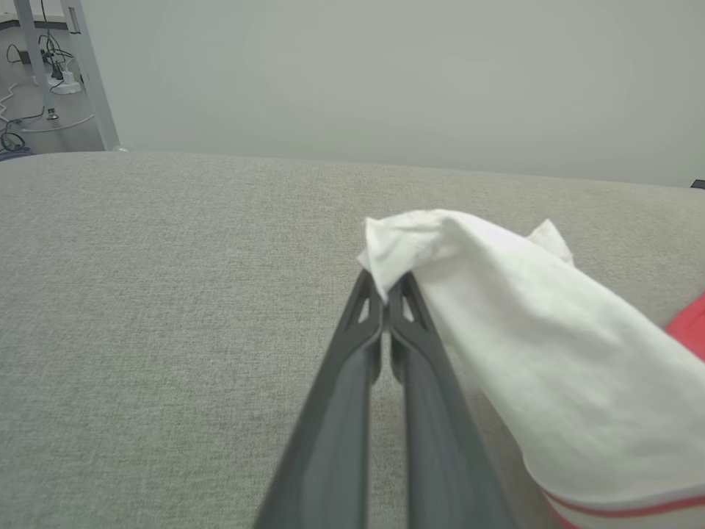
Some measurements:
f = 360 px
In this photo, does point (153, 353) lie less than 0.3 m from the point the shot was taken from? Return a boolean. True
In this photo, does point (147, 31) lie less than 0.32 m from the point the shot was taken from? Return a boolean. False
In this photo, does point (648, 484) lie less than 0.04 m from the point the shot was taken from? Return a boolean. False
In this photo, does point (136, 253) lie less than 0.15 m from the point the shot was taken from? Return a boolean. False
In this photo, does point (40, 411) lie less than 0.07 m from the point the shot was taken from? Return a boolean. False
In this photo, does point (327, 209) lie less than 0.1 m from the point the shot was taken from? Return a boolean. False
